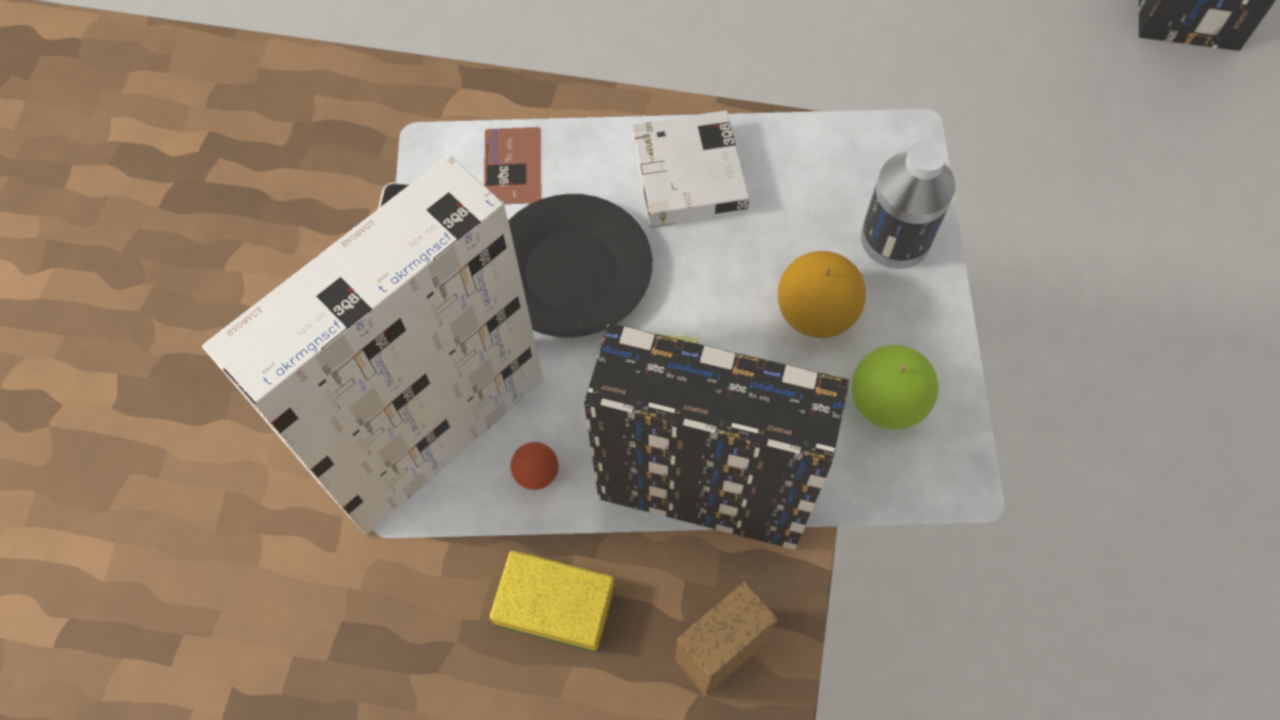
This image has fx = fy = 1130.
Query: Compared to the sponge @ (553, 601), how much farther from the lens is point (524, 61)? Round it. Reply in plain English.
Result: About 142 centimetres.
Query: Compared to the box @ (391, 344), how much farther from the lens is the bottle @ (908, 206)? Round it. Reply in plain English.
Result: About 20 centimetres.
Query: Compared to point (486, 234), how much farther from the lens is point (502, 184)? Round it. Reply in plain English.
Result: About 33 centimetres.
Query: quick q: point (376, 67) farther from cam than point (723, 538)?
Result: yes
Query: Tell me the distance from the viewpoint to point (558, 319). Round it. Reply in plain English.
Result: It's about 100 centimetres away.
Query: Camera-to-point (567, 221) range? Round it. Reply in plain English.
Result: It's about 104 centimetres away.
